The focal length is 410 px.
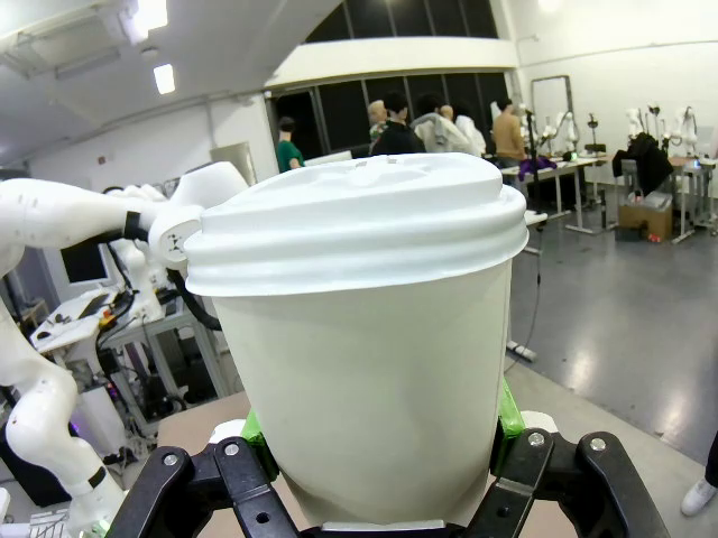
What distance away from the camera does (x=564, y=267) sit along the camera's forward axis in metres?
3.512

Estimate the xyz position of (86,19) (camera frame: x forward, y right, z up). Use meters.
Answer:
(1.731, -1.680, 1.593)

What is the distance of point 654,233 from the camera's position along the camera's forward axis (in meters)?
3.787

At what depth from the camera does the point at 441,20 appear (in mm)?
6395

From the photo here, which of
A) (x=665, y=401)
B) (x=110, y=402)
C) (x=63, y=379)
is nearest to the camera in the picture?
(x=63, y=379)

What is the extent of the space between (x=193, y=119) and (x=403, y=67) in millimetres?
3662

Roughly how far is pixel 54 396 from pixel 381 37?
7.203 meters

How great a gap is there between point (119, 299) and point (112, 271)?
0.396 meters

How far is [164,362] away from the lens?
2.047 metres

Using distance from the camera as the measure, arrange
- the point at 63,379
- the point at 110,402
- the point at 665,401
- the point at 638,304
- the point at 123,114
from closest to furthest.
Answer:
the point at 63,379 → the point at 665,401 → the point at 110,402 → the point at 638,304 → the point at 123,114

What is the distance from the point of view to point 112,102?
13.335ft

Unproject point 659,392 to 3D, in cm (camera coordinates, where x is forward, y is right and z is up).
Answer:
(168.7, 158.6, -61.0)

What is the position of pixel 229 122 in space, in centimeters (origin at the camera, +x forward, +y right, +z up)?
(610.6, -211.9, 252.8)

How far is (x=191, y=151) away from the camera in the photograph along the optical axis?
596.7 cm

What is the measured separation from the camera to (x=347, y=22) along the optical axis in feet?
19.704

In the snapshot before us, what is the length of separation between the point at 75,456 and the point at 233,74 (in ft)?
17.318

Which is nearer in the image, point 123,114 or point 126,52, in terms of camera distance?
point 126,52

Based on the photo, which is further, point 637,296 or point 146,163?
point 146,163

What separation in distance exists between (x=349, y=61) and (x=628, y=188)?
4773 mm

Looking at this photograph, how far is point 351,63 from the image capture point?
623.4 centimetres

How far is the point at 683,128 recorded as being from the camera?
343.3 centimetres

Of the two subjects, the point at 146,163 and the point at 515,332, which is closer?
the point at 515,332

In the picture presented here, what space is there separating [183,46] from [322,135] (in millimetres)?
3643
